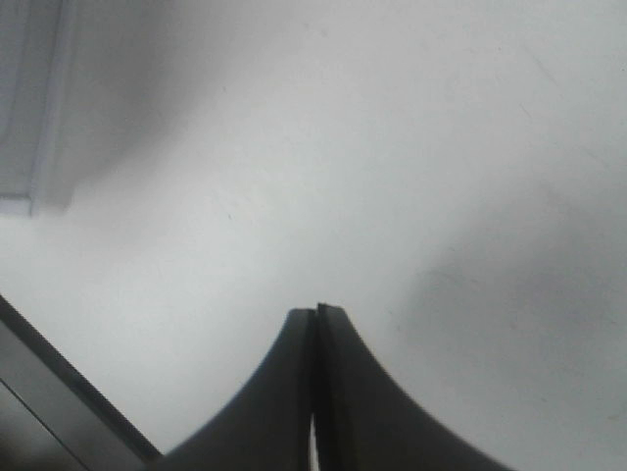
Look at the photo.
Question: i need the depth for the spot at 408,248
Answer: 23.8 centimetres

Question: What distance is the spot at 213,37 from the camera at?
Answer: 26.0 centimetres

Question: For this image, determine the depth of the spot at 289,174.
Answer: 24.9 centimetres

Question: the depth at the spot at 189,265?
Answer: 25.7 centimetres

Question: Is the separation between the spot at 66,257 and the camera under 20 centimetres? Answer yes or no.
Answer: no

